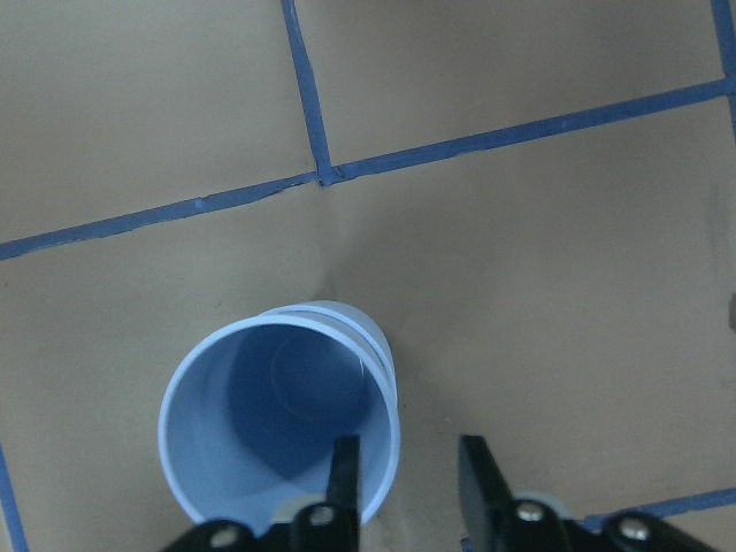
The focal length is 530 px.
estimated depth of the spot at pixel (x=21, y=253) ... 33 cm
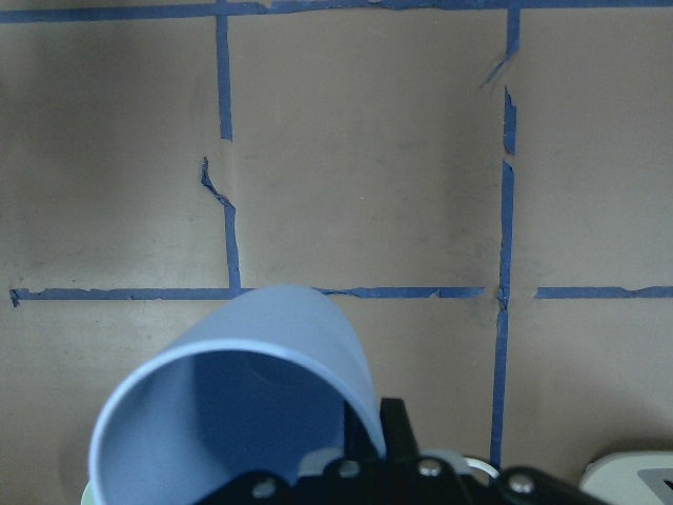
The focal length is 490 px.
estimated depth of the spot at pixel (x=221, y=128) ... 41 cm
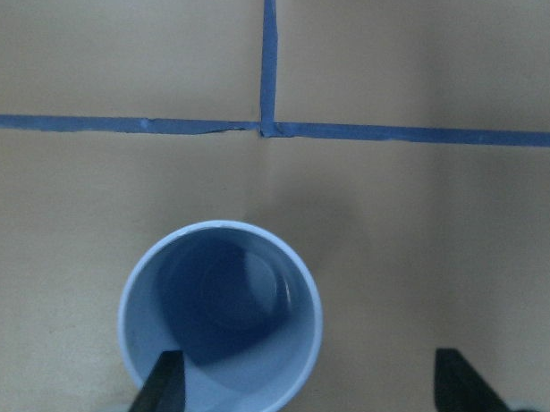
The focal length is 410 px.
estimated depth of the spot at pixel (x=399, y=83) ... 28 cm
